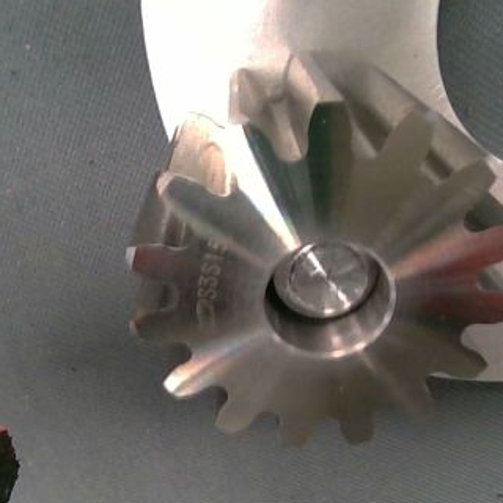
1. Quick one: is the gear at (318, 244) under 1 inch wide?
no
